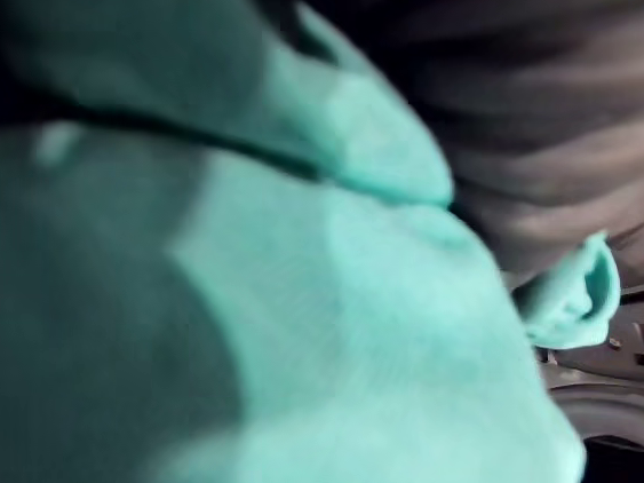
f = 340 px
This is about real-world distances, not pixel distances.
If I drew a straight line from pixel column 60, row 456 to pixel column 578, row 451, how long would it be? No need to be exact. around 4in
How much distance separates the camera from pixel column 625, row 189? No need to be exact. around 2in
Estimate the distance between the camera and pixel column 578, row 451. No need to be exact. around 3in
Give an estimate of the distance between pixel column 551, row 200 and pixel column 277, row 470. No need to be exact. around 2in
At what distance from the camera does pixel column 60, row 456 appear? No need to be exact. around 2in
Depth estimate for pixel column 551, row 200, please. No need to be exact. around 2in
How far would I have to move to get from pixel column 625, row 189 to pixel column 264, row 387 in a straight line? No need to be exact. around 3in
